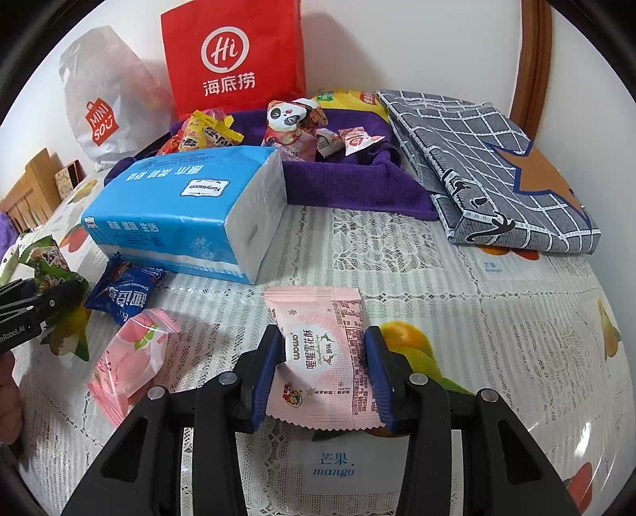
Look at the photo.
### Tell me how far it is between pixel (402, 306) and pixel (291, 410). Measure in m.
My estimate is 0.085 metres.

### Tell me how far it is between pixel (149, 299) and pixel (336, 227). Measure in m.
My estimate is 0.147 metres.

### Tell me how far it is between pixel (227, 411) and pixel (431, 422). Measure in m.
My estimate is 0.061 metres.

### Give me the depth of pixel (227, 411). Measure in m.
The depth is 0.062 metres.

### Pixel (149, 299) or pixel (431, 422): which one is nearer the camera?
Should be pixel (431, 422).

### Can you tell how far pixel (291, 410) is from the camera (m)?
About 0.092 metres from the camera.

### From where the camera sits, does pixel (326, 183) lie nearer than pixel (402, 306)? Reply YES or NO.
NO.

